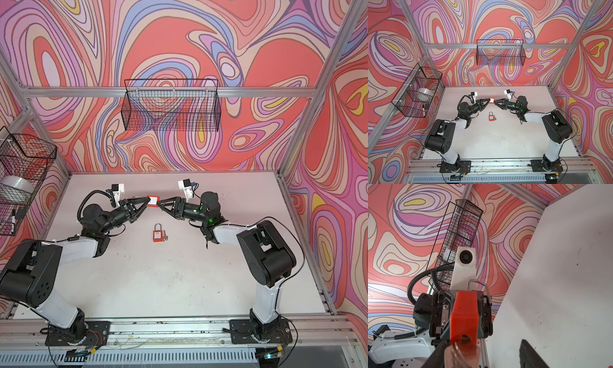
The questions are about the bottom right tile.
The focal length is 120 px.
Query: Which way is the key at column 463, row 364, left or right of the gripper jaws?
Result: From what I can see, left.
